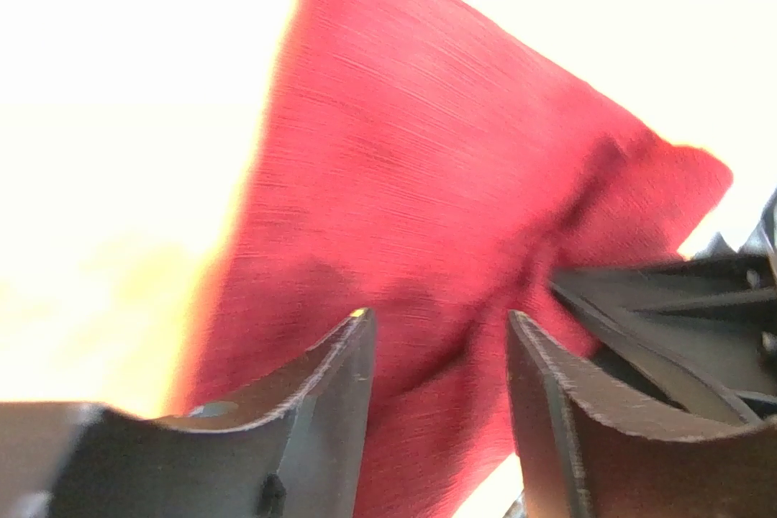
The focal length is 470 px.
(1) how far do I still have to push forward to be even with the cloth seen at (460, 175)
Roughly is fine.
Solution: I'd say 5 cm.
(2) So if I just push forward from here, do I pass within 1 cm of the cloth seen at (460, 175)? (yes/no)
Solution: no
